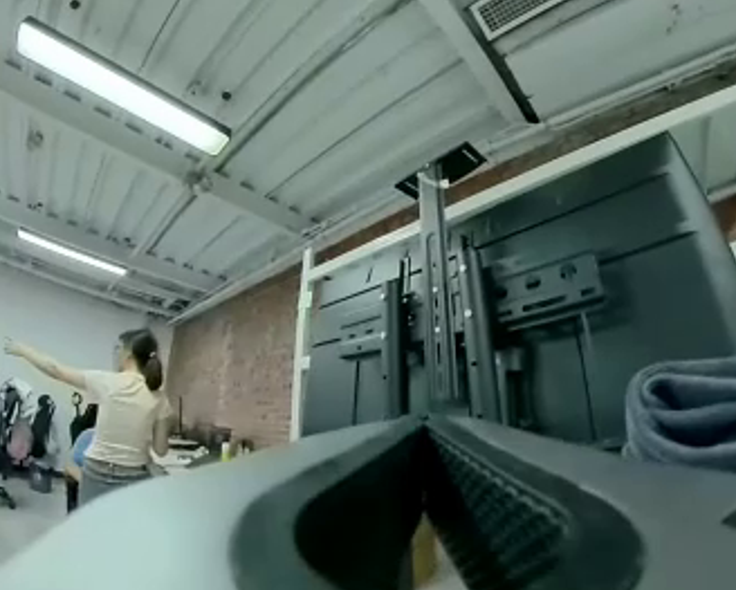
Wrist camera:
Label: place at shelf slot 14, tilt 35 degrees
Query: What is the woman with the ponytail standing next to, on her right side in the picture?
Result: She is standing next to a table or counter with various items on it.
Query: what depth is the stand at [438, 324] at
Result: 2.2 ft
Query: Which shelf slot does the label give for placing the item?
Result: The label gives shelf slot 14.
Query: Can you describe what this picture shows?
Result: It shows a room with a metal ceiling and a brick wall, where a person with a ponytail stands with an arm stretched out on the left, and the back of a large dark panel on a mount fills the right, seen from behind a gripper.
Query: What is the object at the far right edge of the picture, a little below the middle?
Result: It is a folded or rolled piece of blue-grey fabric, possibly a towel.
